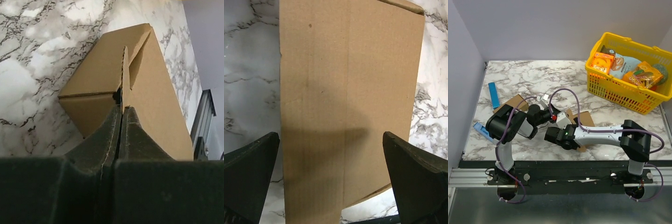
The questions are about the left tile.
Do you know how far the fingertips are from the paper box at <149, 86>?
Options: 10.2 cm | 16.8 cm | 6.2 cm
6.2 cm
